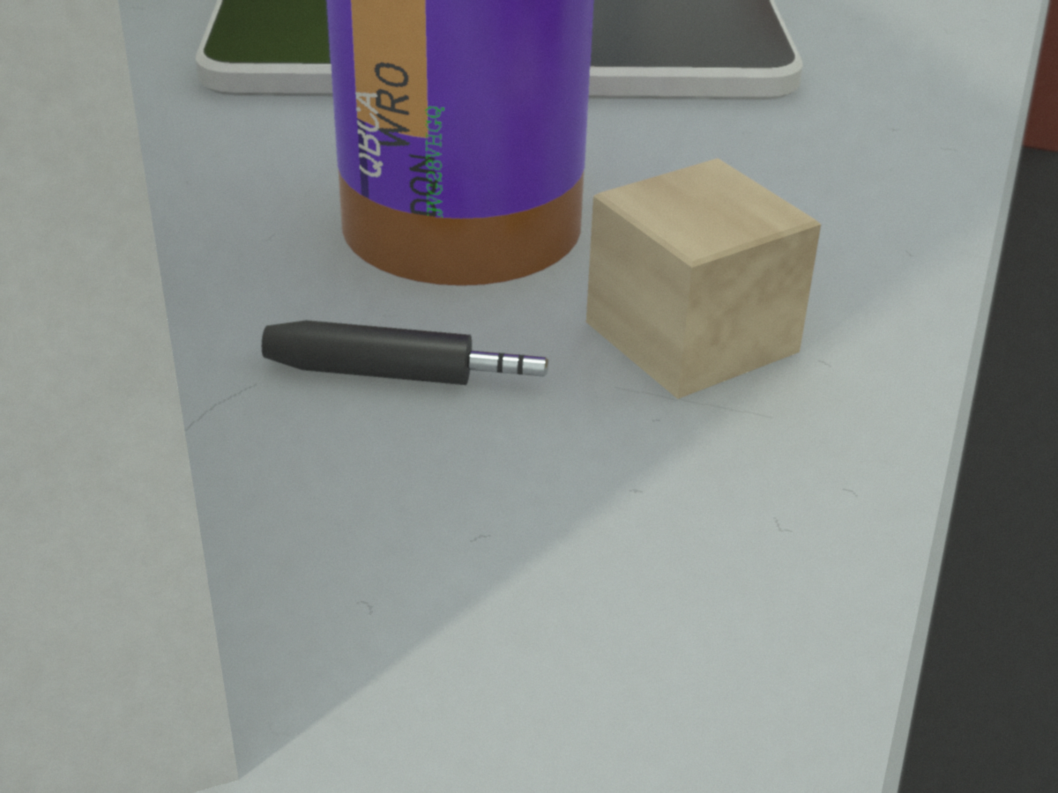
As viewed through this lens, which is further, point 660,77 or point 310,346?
point 660,77

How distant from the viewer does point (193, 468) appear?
0.741 ft

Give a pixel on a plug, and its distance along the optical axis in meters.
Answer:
(388, 352), 0.241 meters

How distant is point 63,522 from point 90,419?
0.043ft

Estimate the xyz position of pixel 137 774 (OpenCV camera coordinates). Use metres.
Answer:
(-0.047, 0.046, 0.169)

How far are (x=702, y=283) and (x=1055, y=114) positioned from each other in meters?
1.672

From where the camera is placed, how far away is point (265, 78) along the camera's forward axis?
1.100 feet

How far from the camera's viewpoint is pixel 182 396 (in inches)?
9.50

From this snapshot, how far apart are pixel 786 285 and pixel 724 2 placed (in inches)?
6.20

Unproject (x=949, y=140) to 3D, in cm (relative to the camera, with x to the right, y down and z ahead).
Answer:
(9.9, -6.0, 32.9)

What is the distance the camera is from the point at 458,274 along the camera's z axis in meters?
0.271

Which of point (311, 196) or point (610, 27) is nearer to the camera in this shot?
point (311, 196)

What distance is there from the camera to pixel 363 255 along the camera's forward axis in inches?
10.94

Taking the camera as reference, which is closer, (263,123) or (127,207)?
(127,207)

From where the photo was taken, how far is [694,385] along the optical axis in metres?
0.243

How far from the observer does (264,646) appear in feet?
0.640

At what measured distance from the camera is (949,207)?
30.2 cm

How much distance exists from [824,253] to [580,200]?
0.051 metres
